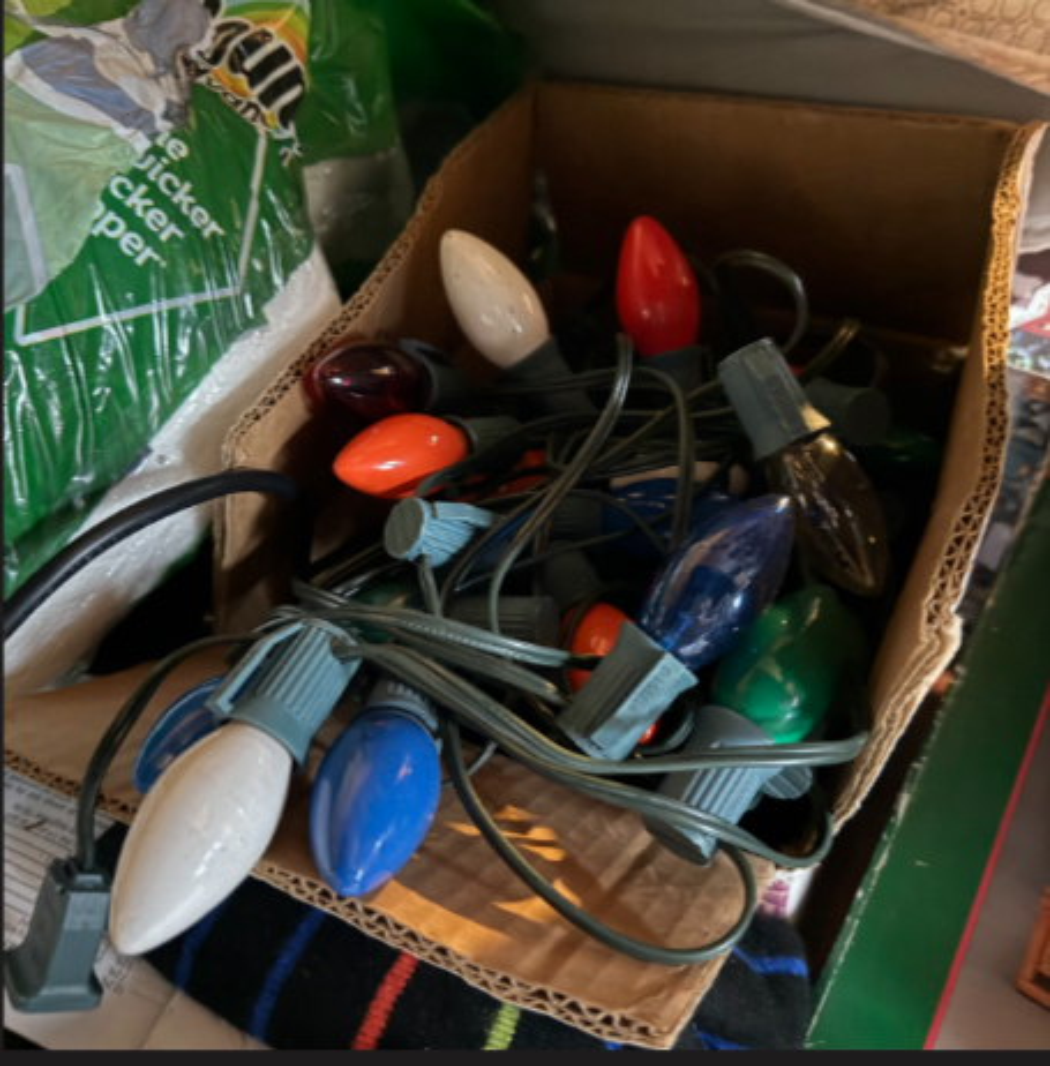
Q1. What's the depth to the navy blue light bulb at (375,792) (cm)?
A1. 30.8 cm

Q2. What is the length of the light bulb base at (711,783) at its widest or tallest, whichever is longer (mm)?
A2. 38 mm

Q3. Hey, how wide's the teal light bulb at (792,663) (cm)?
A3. 2.8 cm

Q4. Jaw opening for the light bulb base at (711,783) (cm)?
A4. 2.2 cm

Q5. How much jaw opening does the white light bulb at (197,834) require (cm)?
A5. 2.9 cm

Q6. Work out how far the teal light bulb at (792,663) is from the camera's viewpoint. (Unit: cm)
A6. 32.6 cm

